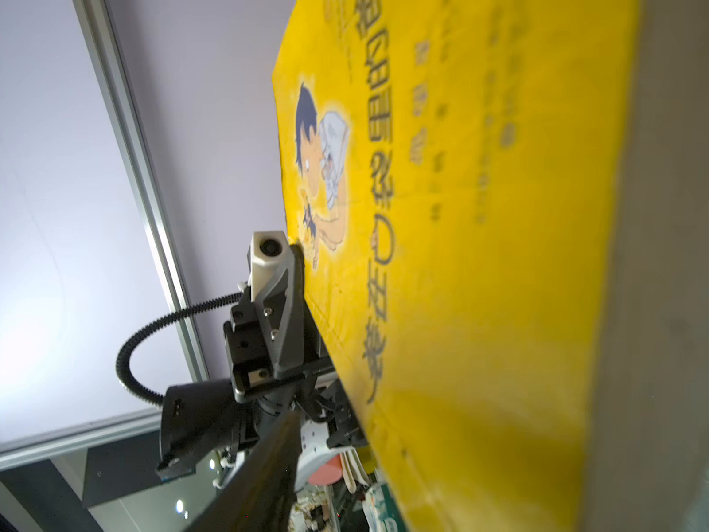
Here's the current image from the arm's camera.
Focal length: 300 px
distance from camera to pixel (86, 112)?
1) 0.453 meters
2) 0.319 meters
1
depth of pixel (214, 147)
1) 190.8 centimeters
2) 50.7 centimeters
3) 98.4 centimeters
2
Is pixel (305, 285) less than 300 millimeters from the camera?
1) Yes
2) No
1
